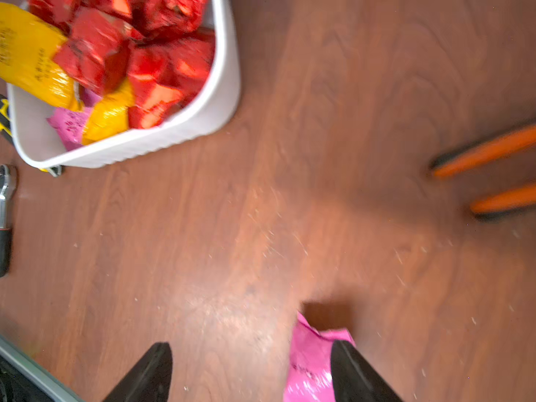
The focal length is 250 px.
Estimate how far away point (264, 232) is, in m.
0.23
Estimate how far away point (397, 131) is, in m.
0.19
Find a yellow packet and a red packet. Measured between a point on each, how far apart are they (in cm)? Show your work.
Yellow packet: pixel (22, 42), depth ≈ 22.3 cm
Red packet: pixel (93, 55), depth ≈ 18.5 cm
Difference across the image ≈ 9.5 cm
Depth difference = 22.3 − 18.5 = 3.8 cm
Straight-line distance = √(difference across the image² + depth difference²) = √(9.5² + 3.8²) = 10.2 cm
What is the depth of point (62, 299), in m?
0.32
